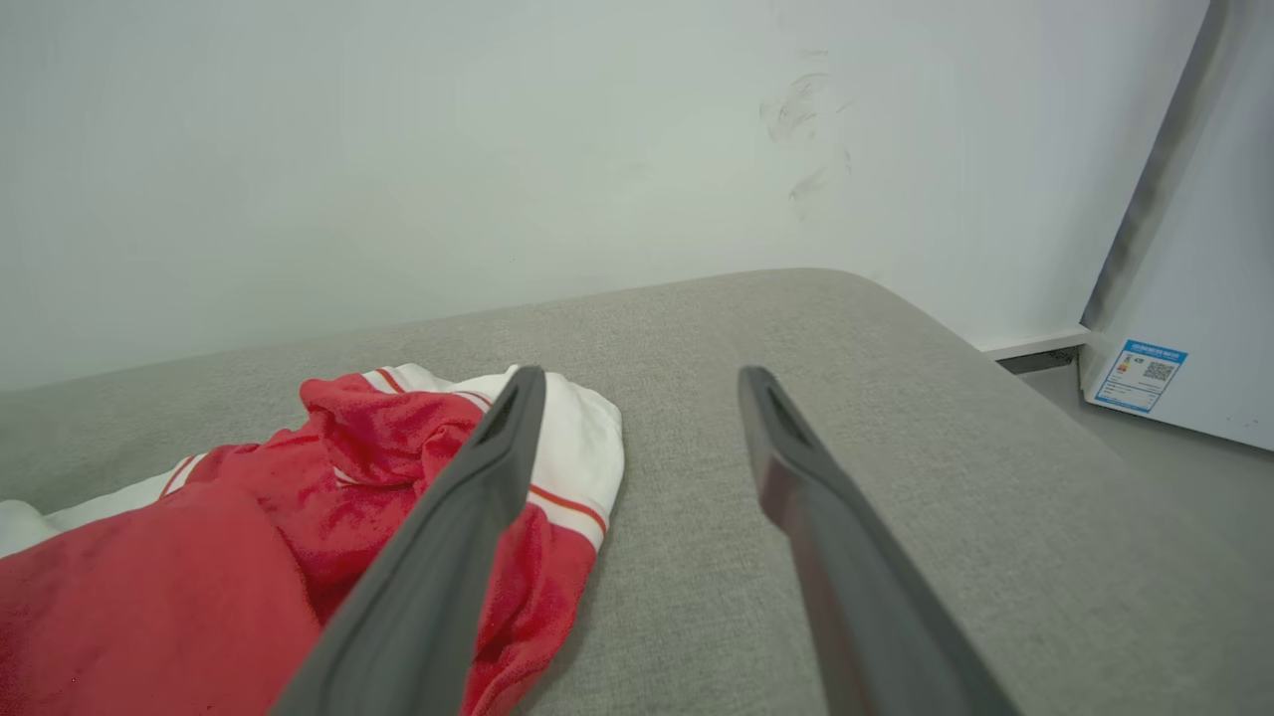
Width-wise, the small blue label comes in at 0.075 m.
